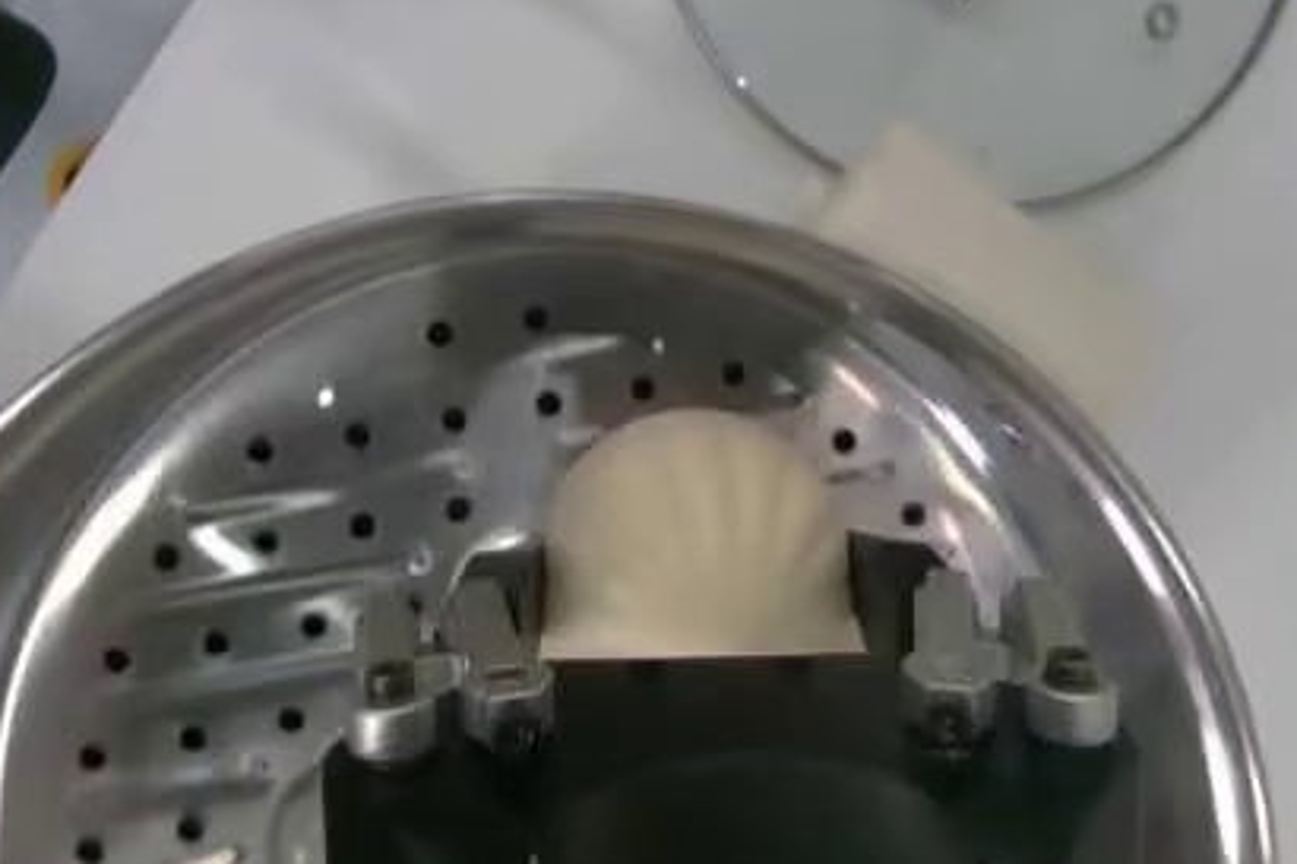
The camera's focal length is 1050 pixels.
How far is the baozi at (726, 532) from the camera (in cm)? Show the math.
Actual size ≈ 6.6 cm
Endpoints: (549, 536), (847, 530)
Size in the image = √((847 − 549)² + (536 − 530)²) = 298 px
Depth = focal length × actual size ÷ size in the image = 1050 × 6.6 ÷ 298 = 23.3 cm
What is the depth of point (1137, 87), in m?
0.429
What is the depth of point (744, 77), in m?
0.404
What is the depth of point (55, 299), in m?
0.394
